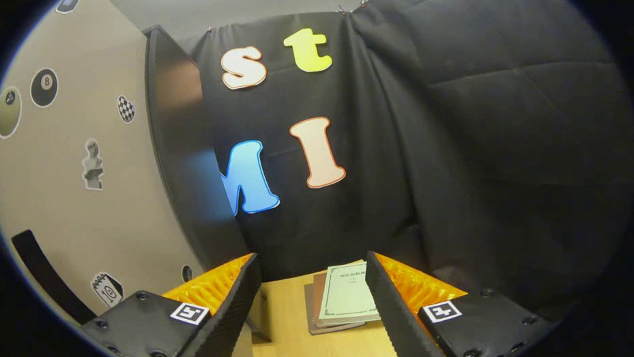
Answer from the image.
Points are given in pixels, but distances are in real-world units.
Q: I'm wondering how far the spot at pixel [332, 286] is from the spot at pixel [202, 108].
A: Roughly 733 mm.
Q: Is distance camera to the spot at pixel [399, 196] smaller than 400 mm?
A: Nope
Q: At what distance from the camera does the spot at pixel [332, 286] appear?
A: Depth: 594 mm.
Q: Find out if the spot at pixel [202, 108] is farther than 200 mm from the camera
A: Yep
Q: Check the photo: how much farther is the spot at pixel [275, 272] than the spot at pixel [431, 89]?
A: It's 292 mm deeper.
